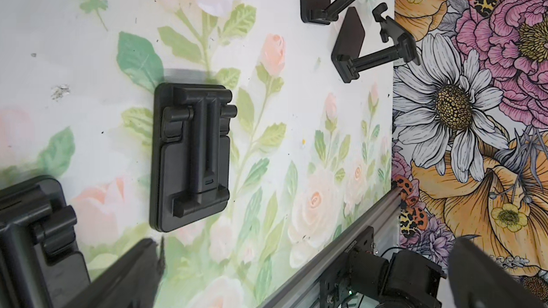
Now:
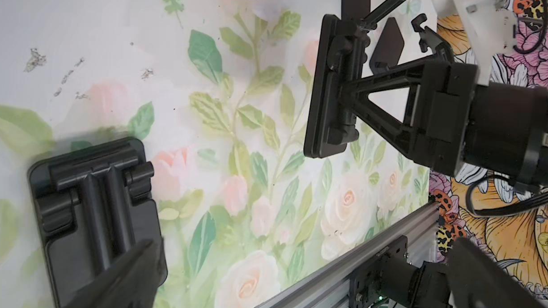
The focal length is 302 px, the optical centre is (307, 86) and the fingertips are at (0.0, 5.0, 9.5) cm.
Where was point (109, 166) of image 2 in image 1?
[6, 224]
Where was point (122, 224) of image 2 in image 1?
[32, 294]
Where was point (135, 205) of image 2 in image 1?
[52, 264]
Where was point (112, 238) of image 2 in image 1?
out of view
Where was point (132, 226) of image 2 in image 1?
[49, 292]
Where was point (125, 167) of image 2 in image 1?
[31, 221]
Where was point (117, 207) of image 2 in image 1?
[24, 273]
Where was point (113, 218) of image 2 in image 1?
[19, 289]
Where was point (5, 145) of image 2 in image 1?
out of view
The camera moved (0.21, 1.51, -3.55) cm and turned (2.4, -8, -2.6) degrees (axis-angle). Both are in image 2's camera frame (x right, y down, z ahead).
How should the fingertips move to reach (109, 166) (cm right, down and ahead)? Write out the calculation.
In image 1: (6, 224)
Lens distortion: small
With the camera's turn undone = (6, 224) rotated by (-2.4, 8, 2.6) degrees = (71, 211)
Shift in y = 211 - 166 = 45 px
Pixels from centre = 211 - 86 = 125 px
Depth = (focal length * move down - pixels from centre * move ahead) / shift = (302 * 1.51 - 125 * (-3.55)) / 45 = (456.02 - (-443.75)) / 45 = 899.77 / 45 = 20.0 cm
Right of the camera ≈ -13.2 cm
Down from the camera ≈ 5.0 cm
From the fingertips = (right, down, depth) - fingertips = (-13.2, 5.0, 20.0) - (0.0, 5.0, 9.5) = (-13.2, 0.0, 10.5) cm
Between the fingers? no
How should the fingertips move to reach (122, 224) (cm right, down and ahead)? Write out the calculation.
In image 1: (32, 294)
Lens distortion: small
With the camera's turn undone = (32, 294) rotated by (-2.4, 8, 2.6) degrees = (87, 278)
Shift in y = 278 - 224 = 54 px
Pixels from centre = 278 - 86 = 192 px
Depth = (focal length * move down - pixels from centre * move ahead) / shift = (302 * 1.51 - 192 * (-3.55)) / 54 = (456.02 - (-681.6)) / 54 = 1137.62 / 54 = 21.1 cm
Right of the camera ≈ -13.0 cm
Down from the camera ≈ 9.1 cm
From the fingertips = (right, down, depth) - fingertips = (-13.0, 9.1, 21.1) - (0.0, 5.0, 9.5) = (-13.0, 4.1, 11.6) cm
Between the fingers? no
